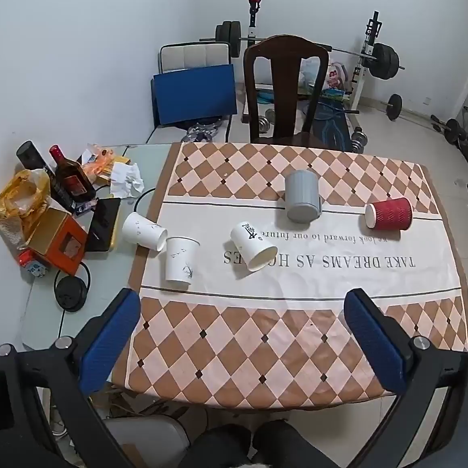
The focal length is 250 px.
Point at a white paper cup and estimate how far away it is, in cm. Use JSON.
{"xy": [255, 249], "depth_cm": 47.1}
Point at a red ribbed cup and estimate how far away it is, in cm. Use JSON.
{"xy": [394, 214], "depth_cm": 51.3}
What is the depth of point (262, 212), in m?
0.60
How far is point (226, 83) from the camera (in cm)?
120.4
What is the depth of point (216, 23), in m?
1.70
